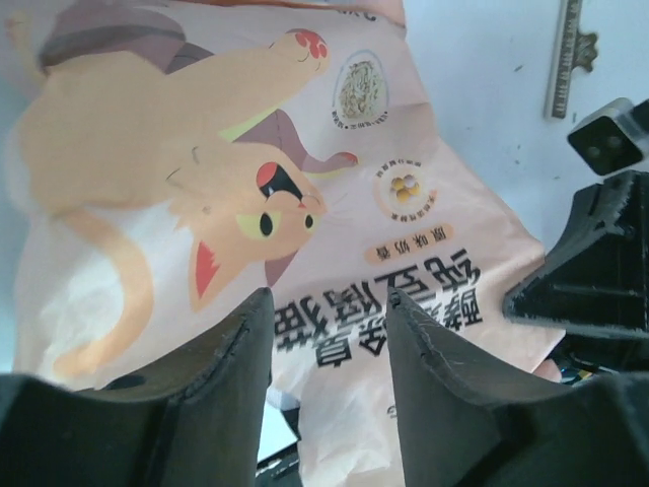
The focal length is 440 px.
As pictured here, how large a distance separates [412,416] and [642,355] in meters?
0.419

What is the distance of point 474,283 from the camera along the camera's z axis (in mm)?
242

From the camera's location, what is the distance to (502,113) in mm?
409

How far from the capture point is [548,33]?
0.431 m

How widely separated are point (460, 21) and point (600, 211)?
0.210m

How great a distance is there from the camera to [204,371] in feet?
0.261

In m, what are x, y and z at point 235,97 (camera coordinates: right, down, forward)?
(-0.043, -0.070, 0.210)

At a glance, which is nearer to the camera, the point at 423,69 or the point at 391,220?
the point at 391,220

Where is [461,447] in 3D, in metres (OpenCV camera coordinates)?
(0.019, 0.029, 0.060)

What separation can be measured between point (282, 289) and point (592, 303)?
7.01 inches

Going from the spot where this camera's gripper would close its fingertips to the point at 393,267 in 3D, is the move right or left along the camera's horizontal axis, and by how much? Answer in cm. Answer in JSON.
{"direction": "right", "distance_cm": 3.6}

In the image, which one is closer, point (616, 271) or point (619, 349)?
point (616, 271)

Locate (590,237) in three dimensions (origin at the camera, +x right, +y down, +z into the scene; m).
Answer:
(0.158, -0.003, 0.254)

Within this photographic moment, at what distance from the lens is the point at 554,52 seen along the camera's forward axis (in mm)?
438

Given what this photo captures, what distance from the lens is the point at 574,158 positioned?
47.3 cm

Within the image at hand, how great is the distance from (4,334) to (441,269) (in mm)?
239

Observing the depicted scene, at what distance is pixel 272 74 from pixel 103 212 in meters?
0.104

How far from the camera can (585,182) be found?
1.601 ft

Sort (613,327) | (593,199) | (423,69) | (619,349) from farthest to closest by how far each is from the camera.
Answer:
(619,349), (423,69), (593,199), (613,327)

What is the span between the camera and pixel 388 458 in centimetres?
23.3

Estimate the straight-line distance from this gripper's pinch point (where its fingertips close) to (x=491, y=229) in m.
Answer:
0.148

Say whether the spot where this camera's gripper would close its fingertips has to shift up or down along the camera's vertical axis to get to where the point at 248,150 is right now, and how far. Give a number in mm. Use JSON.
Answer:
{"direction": "up", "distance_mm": 63}

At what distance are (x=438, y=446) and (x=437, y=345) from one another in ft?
0.082

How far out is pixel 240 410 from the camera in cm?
9.3

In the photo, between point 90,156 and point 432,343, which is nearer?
point 432,343

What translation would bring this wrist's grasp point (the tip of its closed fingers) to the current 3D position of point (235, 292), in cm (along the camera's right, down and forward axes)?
(-4.5, 0.6, 6.5)

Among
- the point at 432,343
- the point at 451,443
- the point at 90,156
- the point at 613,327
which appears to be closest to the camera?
the point at 451,443
